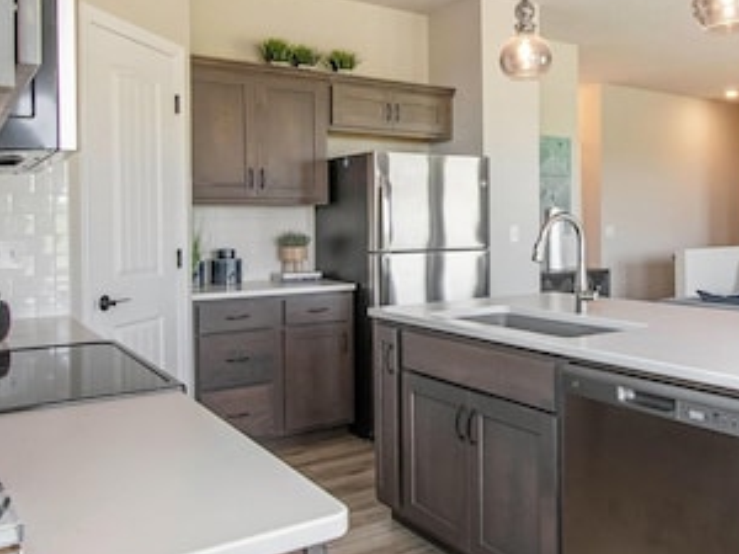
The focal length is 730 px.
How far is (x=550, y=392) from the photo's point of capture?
82.9 inches

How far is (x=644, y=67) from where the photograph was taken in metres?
6.58

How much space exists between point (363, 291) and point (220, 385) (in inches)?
37.2

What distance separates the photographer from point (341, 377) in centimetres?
441

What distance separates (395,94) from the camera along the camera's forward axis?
4758mm

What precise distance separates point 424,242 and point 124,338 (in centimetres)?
179

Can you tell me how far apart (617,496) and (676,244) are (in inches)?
266

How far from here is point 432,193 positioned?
14.5 feet

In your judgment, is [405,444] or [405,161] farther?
[405,161]

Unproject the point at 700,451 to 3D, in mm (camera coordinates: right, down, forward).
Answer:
(778, 407, 1657)

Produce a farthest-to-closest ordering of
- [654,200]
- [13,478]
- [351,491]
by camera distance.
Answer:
[654,200] > [351,491] > [13,478]

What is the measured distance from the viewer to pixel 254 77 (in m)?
4.31

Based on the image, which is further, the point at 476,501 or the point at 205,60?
the point at 205,60

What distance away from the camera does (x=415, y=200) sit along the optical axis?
435 centimetres

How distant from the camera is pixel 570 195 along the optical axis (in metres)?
6.23

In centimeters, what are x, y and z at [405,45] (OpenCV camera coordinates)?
(27, -167, 517)

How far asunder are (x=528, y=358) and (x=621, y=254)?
5742mm

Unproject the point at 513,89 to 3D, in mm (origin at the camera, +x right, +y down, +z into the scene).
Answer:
(1002, -1293, 4875)

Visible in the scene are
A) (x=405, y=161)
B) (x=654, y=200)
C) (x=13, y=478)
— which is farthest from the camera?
(x=654, y=200)

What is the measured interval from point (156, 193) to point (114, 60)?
0.64 metres

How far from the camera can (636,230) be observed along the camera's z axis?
299 inches

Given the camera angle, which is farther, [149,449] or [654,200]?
[654,200]

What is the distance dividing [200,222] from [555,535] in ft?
10.0
